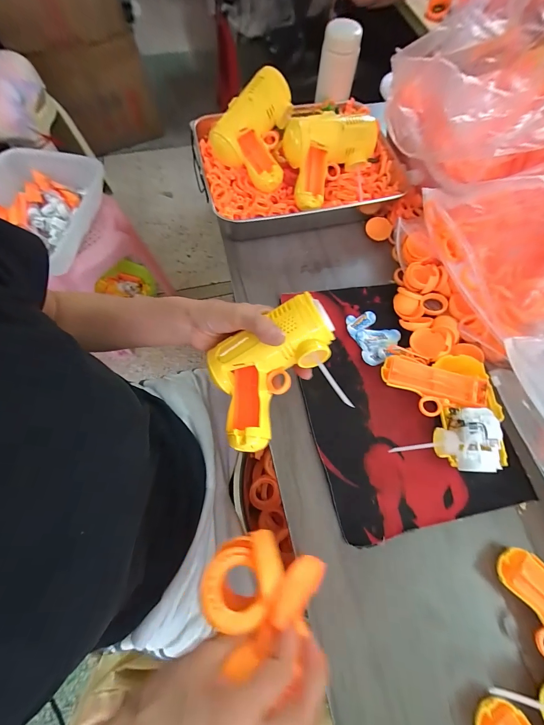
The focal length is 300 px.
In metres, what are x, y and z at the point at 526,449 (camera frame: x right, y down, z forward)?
(0.298, 0.102, 0.354)

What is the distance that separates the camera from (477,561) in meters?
0.32

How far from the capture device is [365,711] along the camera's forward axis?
0.27m

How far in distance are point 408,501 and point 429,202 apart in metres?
0.39

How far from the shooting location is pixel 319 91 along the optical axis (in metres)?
0.60

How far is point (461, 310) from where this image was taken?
0.41 m

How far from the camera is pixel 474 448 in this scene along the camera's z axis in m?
0.33

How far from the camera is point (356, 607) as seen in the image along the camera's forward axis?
0.945 ft

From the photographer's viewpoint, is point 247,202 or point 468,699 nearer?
point 468,699

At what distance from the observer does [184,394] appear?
1.591 feet

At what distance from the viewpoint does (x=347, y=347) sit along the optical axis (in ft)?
1.33

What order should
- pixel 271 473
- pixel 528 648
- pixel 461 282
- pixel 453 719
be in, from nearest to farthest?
pixel 453 719 → pixel 528 648 → pixel 461 282 → pixel 271 473

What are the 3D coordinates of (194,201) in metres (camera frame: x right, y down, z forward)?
(-0.383, -0.795, 1.505)

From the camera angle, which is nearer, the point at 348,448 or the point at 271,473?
the point at 348,448

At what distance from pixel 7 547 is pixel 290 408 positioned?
0.982ft

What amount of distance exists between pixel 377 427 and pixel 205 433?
0.24 metres

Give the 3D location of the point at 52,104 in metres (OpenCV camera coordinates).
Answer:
(-0.779, -0.918, 1.085)

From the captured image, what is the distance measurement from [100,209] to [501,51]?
0.94 m

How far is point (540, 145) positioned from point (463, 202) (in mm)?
124

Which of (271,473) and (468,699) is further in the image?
(271,473)

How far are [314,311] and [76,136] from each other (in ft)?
4.76

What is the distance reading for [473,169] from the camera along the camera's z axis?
16.33 inches

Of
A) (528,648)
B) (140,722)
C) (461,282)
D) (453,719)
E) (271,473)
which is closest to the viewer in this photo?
(140,722)
